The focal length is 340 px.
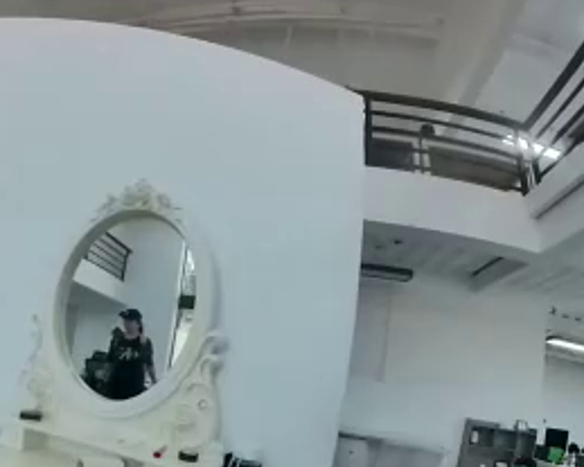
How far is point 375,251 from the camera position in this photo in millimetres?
3624

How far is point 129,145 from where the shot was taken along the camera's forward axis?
1138 mm

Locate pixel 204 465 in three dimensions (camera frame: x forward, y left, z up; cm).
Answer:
(62.7, 17.3, -51.3)

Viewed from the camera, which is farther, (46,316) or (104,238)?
(104,238)

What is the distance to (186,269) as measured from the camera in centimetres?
93.4

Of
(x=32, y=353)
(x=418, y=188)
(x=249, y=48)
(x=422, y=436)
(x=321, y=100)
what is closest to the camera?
(x=32, y=353)

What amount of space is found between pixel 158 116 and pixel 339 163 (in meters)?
0.622

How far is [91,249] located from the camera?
96.9 centimetres

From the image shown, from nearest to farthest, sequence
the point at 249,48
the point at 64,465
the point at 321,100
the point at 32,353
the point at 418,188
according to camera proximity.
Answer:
the point at 64,465, the point at 32,353, the point at 321,100, the point at 418,188, the point at 249,48

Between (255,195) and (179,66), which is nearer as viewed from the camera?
(255,195)

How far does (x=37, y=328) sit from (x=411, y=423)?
3.539m

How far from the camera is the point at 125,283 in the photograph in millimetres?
925

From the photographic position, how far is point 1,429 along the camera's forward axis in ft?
1.914

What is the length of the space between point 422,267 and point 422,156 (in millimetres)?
1242

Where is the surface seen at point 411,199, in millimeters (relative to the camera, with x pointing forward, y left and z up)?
(2803, -901, 277)

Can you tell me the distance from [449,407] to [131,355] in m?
3.556

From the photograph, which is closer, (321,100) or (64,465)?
(64,465)

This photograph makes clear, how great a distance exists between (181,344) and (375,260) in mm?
3144

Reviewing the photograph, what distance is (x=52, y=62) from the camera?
4.536ft

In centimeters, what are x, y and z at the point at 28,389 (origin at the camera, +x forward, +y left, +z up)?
(72.1, 75.9, -41.2)

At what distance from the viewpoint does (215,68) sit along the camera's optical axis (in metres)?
1.284

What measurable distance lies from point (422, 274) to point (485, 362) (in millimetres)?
1154

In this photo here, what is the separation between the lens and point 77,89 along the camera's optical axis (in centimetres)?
128.2
